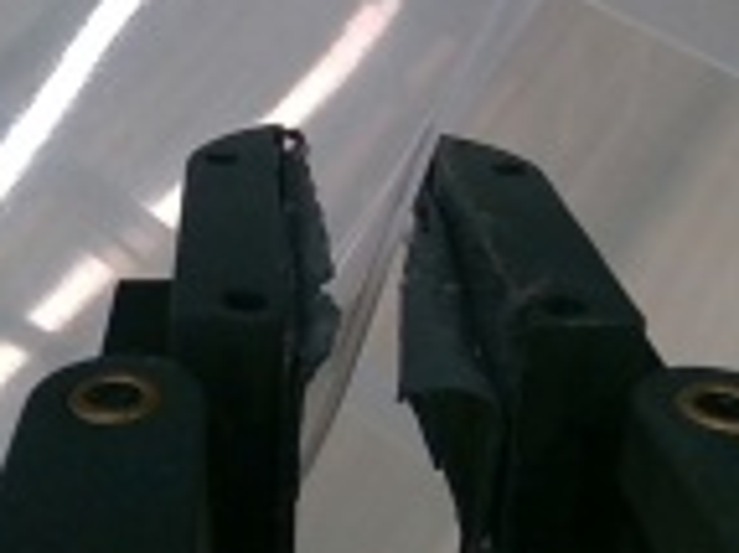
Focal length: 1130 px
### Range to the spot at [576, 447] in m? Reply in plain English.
Somewhere near 0.080m.

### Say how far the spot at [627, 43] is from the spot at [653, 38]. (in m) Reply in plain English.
Best guess: 0.008m.

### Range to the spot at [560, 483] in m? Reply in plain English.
It's 0.082m away.

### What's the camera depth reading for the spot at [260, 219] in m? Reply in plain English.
It's roughly 0.091m from the lens.

